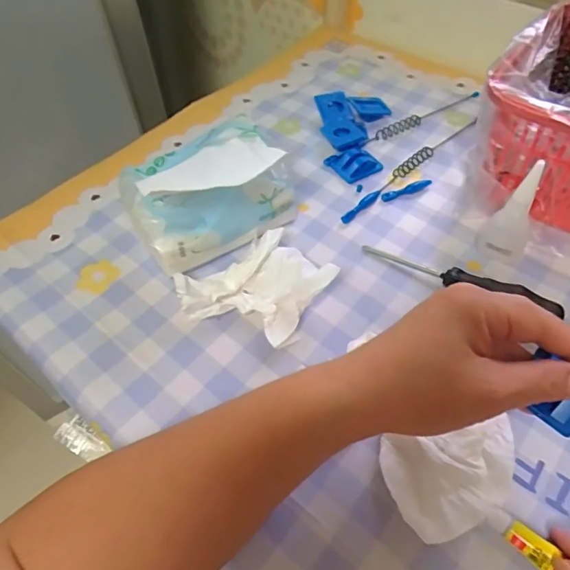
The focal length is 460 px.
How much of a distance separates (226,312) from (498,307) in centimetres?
20.7

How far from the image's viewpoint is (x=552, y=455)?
299 mm

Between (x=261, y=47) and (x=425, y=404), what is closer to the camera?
(x=425, y=404)

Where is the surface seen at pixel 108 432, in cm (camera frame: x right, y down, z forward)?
(-12.2, 10.2, 31.7)

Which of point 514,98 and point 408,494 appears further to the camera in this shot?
point 514,98

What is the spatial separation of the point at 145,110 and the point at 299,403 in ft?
1.974

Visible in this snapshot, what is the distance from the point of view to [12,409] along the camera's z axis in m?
1.137

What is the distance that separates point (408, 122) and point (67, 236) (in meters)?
0.378

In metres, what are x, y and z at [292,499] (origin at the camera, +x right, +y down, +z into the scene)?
(0.004, 0.134, 0.285)

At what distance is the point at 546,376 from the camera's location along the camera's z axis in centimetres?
22.1

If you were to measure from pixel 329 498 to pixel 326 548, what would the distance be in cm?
2.8

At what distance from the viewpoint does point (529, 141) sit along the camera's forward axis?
0.365 meters

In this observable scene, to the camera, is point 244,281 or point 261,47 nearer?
point 244,281

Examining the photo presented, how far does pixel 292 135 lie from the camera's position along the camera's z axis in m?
0.506

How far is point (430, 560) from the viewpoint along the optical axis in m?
0.265

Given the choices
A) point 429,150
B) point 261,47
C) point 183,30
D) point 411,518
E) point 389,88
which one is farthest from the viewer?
point 183,30

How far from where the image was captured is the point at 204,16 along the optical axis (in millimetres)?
846

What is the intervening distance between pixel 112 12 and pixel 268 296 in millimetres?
461

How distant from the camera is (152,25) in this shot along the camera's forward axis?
3.040 feet

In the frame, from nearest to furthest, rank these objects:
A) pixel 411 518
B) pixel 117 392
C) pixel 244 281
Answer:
pixel 411 518 < pixel 117 392 < pixel 244 281

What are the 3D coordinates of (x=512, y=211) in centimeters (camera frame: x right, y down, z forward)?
(17.8, -5.8, 35.9)

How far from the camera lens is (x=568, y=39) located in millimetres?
445

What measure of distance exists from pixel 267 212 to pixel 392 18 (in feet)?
1.315
